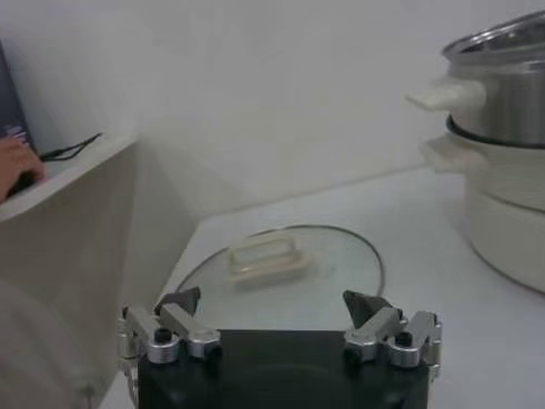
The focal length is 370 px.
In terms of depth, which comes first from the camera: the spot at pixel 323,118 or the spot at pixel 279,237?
the spot at pixel 279,237
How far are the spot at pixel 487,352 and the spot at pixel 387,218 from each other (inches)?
about 10.1 inches
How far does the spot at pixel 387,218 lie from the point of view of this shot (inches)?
about 21.2 inches
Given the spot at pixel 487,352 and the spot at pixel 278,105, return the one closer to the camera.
the spot at pixel 487,352
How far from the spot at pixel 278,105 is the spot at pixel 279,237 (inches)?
about 11.5 inches
